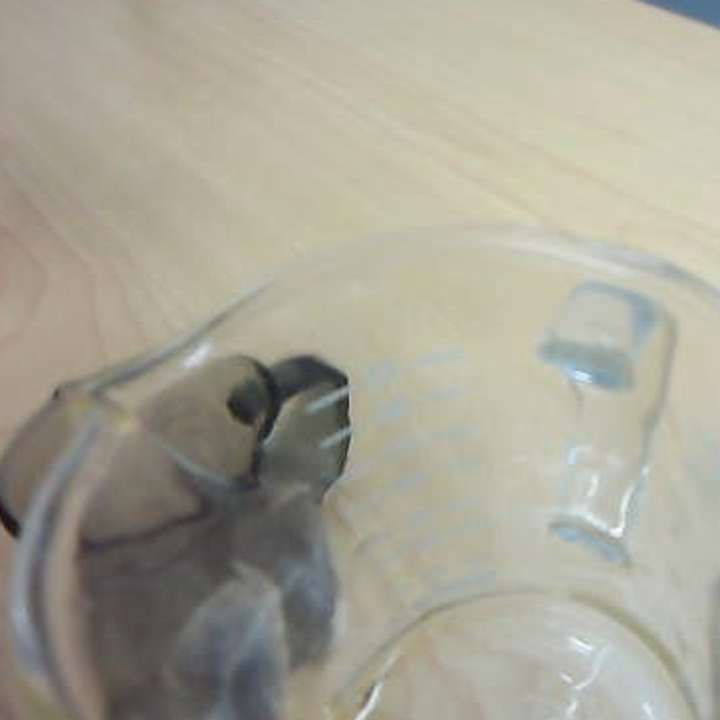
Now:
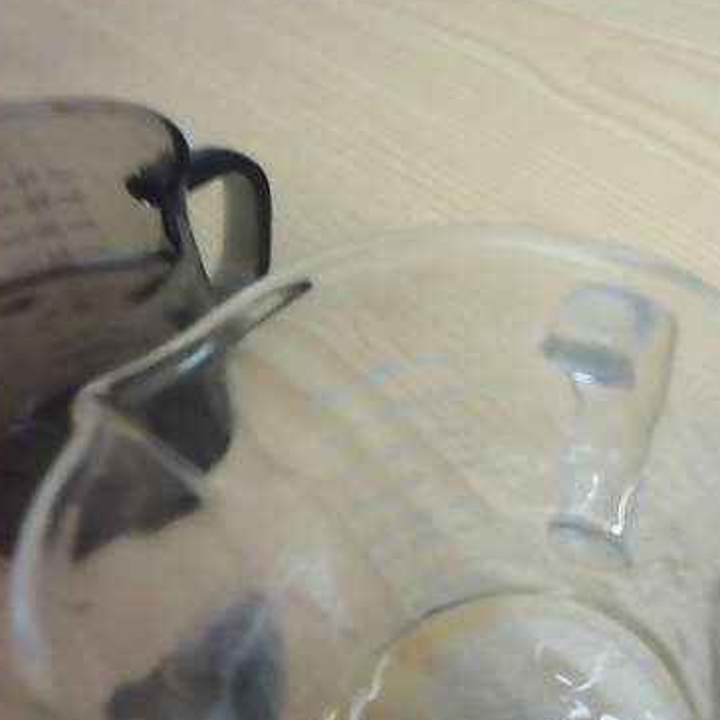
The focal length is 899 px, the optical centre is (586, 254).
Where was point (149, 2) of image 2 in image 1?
[234, 142]
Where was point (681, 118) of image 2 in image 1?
[687, 297]
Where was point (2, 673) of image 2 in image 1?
out of view
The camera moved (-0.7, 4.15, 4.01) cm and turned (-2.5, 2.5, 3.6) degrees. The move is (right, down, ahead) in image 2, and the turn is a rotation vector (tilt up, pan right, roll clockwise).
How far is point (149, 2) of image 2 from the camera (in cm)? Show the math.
Match in image 1: (234, 142)
Lens distortion: small
Without the rotation = (234, 142) rotated by (2.5, -2.5, -3.6) degrees = (178, 124)
Disparity in y = 124 - 2 = 122 px
Pixels from centre = 124 - 254 = -130 px
Depth = (focal length * move down - pixels from centre * move ahead) / disparity = (899 * 4.15 - (-130) * 4.01) / 122 = (3730.85 - (-521.3)) / 122 = 4252.15 / 122 = 34.9 cm
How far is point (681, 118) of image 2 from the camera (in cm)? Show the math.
Match in image 1: (687, 297)
Lens distortion: small
Without the rotation = (687, 297) rotated by (2.5, -2.5, -3.6) degrees = (649, 253)
Disparity in y = 253 - 118 = 135 px
Pixels from centre = 253 - 254 = -1 px
Depth = (focal length * move down - pixels from centre * move ahead) / disparity = (899 * 4.15 - (-1) * 4.01) / 135 = (3730.85 - (-4.01)) / 135 = 3734.86 / 135 = 27.7 cm
